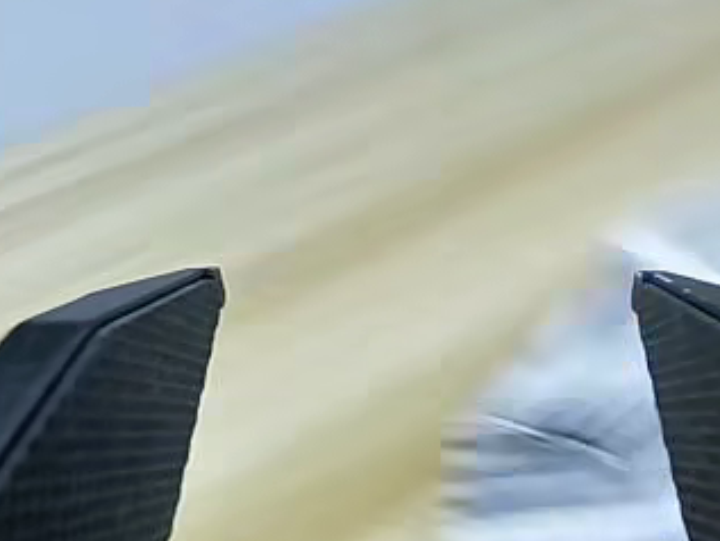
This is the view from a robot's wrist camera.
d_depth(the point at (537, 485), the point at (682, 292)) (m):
0.116
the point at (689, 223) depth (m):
0.265
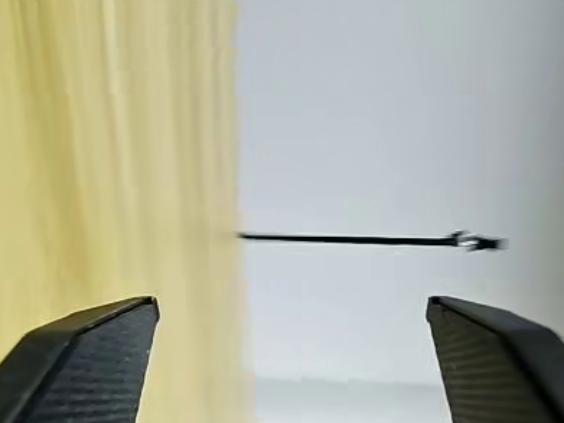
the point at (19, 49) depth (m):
0.216
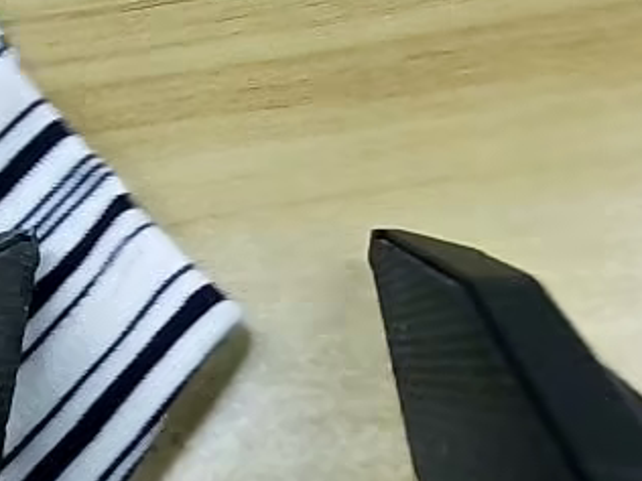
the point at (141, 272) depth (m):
0.100
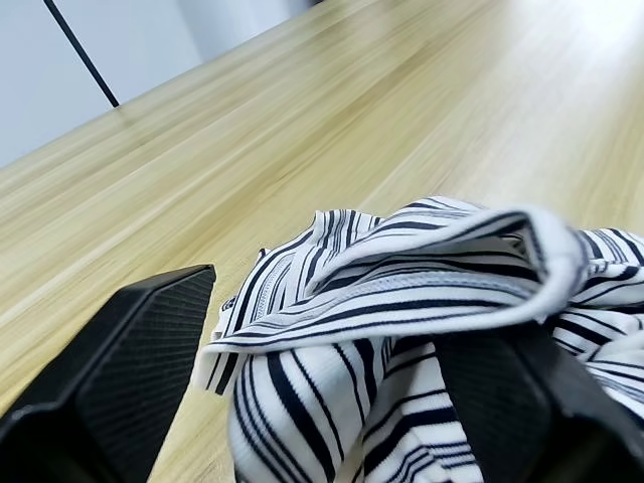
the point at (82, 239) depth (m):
0.304
